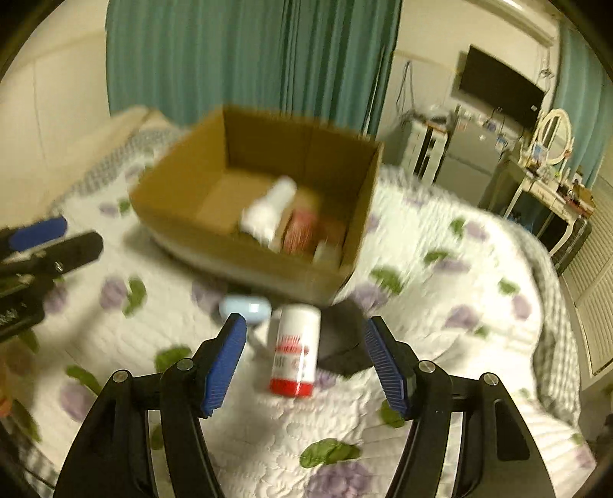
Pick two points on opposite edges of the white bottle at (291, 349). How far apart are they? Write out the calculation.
True span ~ 3.4 cm
Edge pixels: (275, 347), (317, 353)
Apparent span = sqrt((317 - 275)**2 + (353 - 347)**2) = 42 px
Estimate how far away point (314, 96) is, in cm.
177.9
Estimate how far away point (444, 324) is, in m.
0.201
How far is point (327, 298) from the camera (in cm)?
20.4
